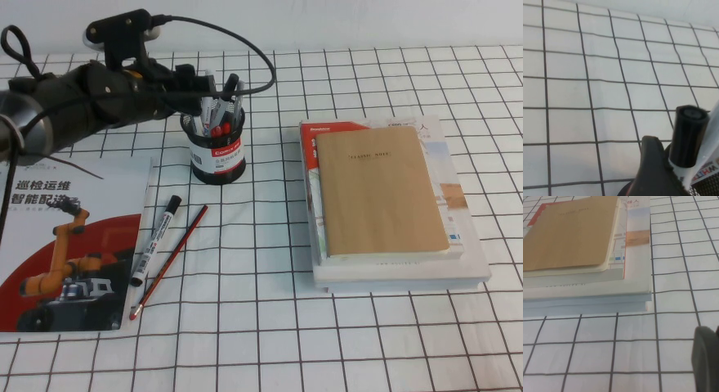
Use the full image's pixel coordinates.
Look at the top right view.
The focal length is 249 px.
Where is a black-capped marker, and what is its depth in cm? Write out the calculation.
Location: (687, 136)
Endpoints: (675, 174), (694, 106)
Size in pixels = √((694 − 675)² + (174 − 106)²) = 71 px
True size ≈ 3.8 cm
Distance = focal length × true size / size in pixels = 249 × 3.8 / 71 = 13.3 cm
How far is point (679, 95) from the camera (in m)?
0.324
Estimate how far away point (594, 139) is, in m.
0.253
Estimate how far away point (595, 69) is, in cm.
30.6
